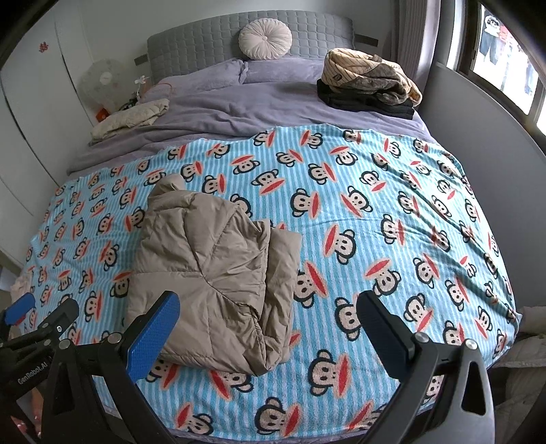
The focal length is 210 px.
the surface at (123, 148) depth estimate ... 28 inches
viewer distance to the surface at (416, 308) ... 13 inches
the surface at (330, 396) compared to the surface at (347, 335), nearer ... The surface at (330, 396)
the surface at (384, 389) z-depth ... 9 inches
the surface at (317, 170)/the surface at (224, 231) farther from lens ... The surface at (317, 170)
3D dist the surface at (317, 170) to the surface at (123, 148) ... 32 inches
